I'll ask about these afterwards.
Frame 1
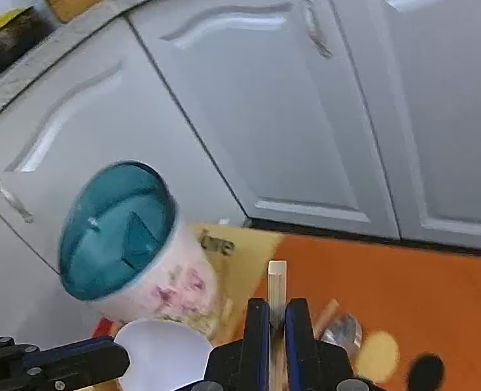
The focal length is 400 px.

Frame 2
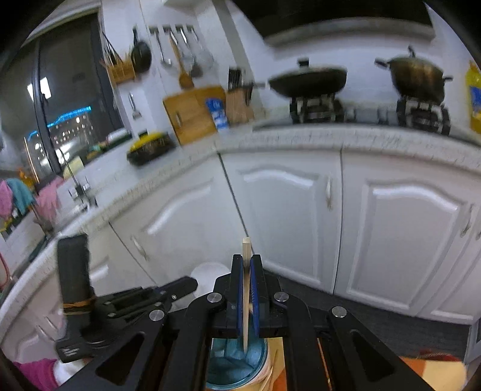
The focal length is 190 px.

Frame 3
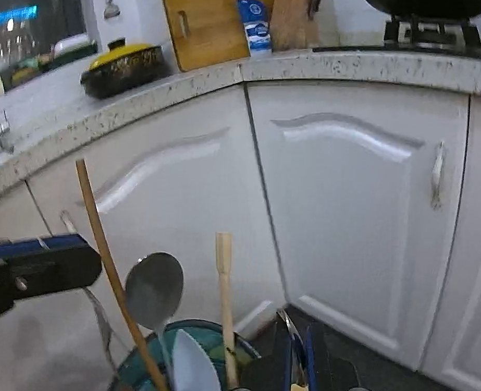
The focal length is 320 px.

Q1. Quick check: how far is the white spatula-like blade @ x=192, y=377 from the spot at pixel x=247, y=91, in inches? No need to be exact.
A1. 24 inches

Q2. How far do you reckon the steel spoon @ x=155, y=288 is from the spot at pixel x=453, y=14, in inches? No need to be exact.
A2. 28 inches

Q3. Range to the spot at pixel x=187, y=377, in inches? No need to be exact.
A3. 6 inches

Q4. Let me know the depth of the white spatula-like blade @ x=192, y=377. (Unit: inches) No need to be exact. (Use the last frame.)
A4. 6 inches

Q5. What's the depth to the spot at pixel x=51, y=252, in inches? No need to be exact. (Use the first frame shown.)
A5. 28 inches

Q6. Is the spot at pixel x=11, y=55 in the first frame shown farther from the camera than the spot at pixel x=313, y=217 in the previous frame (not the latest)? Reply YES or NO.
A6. YES

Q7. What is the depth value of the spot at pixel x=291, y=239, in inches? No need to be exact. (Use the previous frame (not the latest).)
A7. 28 inches

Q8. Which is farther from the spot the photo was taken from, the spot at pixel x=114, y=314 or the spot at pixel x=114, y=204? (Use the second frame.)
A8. the spot at pixel x=114, y=204

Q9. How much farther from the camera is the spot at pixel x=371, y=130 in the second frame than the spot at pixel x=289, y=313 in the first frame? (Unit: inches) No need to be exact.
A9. 8 inches

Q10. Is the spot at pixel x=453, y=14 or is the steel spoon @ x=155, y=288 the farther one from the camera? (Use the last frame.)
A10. the spot at pixel x=453, y=14

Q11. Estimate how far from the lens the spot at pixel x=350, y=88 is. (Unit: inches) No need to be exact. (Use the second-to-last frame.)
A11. 25 inches

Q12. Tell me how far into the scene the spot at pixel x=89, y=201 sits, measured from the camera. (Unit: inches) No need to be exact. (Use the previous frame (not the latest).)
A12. 25 inches

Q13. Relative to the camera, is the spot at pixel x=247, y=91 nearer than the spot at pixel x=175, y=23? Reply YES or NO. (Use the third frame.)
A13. YES

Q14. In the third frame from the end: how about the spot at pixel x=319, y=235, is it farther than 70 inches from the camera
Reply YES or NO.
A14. NO

